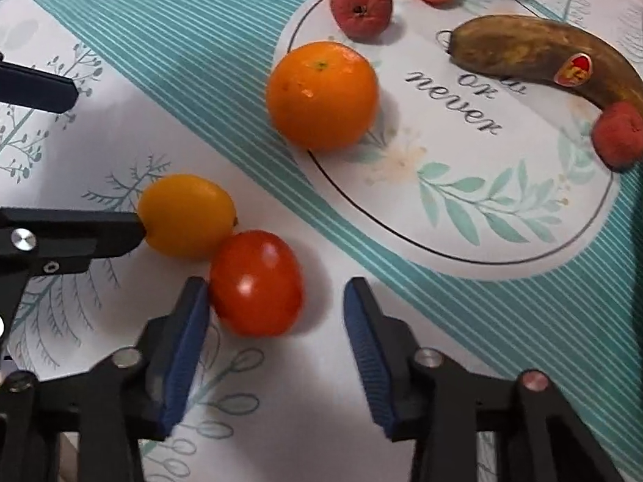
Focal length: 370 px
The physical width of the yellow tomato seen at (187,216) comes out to 37 mm.
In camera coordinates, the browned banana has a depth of 143 mm.
